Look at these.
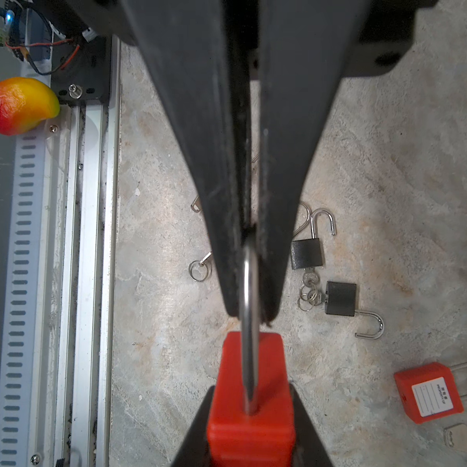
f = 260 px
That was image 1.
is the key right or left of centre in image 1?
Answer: Right.
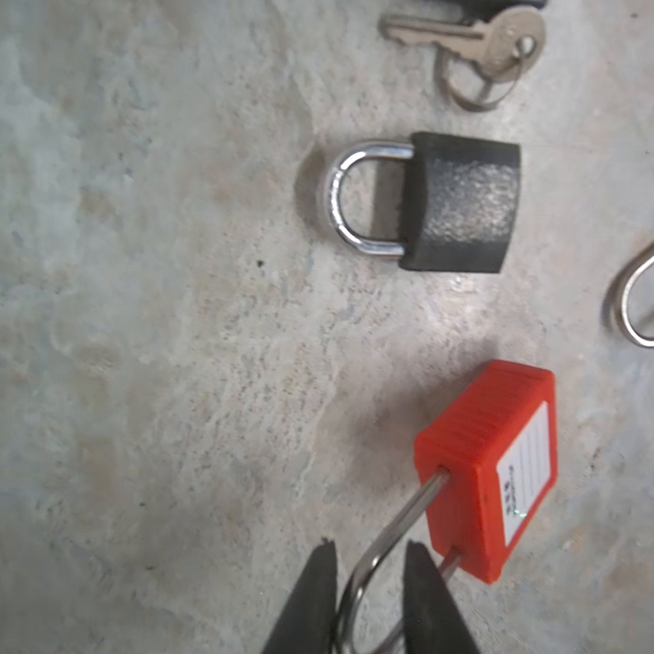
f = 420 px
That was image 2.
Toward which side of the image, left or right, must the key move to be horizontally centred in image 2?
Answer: Left.
